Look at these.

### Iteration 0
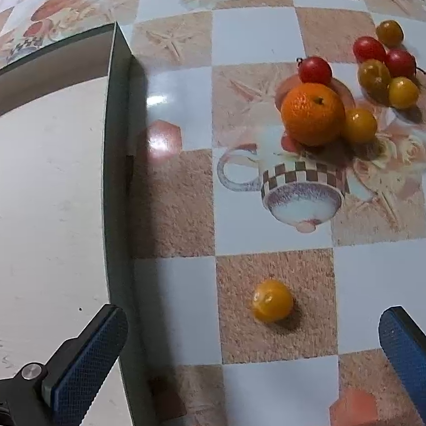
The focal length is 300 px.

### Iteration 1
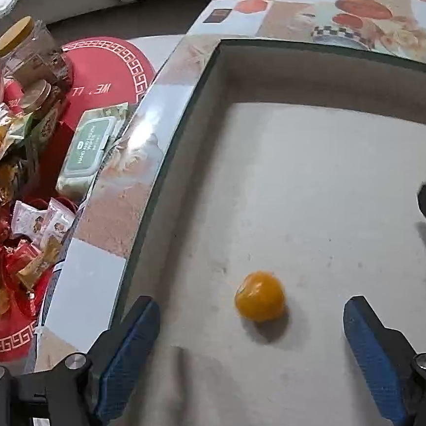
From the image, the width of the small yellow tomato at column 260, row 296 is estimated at 1 in.
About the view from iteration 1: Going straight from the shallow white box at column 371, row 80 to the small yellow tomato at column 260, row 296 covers 6 in.
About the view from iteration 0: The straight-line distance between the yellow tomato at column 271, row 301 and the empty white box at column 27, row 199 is 7 in.
